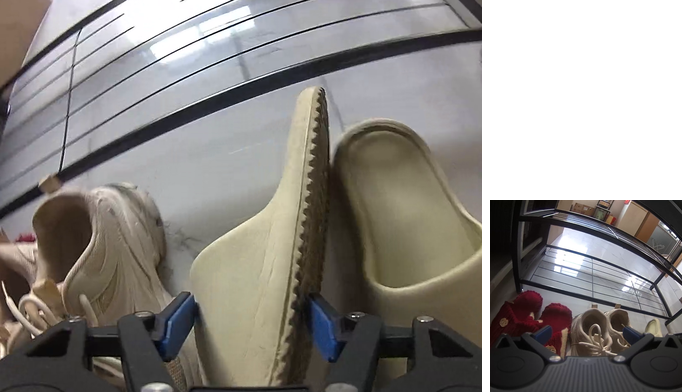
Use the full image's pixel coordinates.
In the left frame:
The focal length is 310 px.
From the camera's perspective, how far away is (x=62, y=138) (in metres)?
0.389

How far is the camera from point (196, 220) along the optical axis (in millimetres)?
282

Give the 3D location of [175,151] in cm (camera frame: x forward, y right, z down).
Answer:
(31.7, -6.8, -4.6)

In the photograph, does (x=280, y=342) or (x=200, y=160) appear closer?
(x=280, y=342)

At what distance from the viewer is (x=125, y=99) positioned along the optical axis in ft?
1.212

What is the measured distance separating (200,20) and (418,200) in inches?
13.86

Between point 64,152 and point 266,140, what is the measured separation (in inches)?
10.91

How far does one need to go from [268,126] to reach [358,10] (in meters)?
0.200

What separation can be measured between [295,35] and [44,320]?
365mm

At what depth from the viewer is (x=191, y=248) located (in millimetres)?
274

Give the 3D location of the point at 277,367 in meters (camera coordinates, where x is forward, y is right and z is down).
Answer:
(0.100, 0.013, 0.061)

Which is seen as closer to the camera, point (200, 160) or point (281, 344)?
point (281, 344)

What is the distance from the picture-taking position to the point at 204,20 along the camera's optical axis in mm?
380

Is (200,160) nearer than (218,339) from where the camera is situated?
No

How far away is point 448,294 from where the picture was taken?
151 mm

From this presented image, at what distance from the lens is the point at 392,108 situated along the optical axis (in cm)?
26.2

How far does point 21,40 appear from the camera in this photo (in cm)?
58.1

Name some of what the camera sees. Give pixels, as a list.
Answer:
- cream slide (261, 269)
